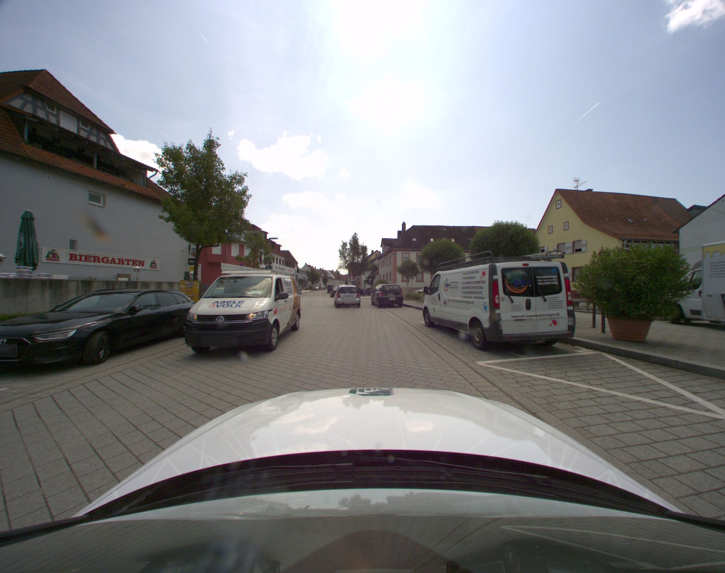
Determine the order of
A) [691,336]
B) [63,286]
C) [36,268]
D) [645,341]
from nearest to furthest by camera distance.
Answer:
[645,341] < [691,336] < [63,286] < [36,268]

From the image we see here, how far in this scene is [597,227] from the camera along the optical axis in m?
27.0

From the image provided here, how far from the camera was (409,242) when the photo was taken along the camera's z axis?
142ft

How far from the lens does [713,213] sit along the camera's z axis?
20.0 meters

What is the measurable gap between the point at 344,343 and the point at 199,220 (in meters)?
6.66

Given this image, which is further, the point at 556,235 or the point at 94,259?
the point at 556,235

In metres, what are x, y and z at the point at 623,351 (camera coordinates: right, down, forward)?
(4.95, 1.27, 5.25)

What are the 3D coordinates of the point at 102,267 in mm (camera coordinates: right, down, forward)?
(-16102, -1046, 16472)

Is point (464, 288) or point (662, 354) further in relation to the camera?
point (464, 288)

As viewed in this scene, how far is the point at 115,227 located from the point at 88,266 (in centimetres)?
287

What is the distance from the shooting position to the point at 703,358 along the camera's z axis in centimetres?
450

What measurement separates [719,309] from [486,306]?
8.82 metres

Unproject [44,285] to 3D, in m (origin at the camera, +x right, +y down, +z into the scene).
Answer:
(-10.30, 0.02, 8.65)

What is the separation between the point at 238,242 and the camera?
11163mm

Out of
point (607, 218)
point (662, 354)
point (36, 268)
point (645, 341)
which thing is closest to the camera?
point (662, 354)

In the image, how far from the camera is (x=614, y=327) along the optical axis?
634 centimetres

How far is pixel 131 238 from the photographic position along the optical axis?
18.1 m

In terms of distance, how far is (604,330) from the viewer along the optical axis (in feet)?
24.2

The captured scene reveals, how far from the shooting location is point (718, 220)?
19620 millimetres

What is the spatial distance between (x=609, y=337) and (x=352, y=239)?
40420 millimetres

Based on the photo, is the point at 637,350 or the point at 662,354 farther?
the point at 637,350

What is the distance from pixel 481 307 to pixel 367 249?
40124 mm

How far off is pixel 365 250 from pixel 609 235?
3007cm
